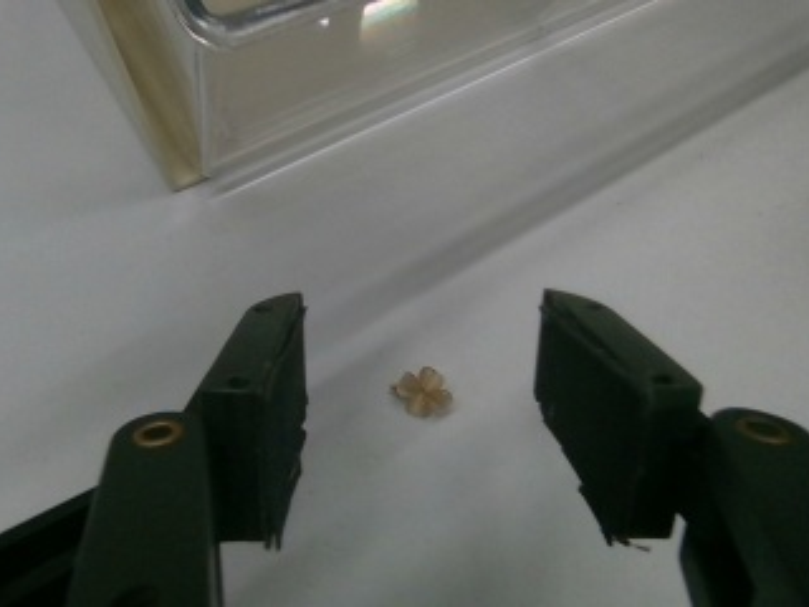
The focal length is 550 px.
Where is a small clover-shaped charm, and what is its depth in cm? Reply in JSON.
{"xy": [420, 390], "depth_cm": 13.2}
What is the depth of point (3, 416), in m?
0.126
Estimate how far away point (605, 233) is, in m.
0.157
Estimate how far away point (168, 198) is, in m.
0.155
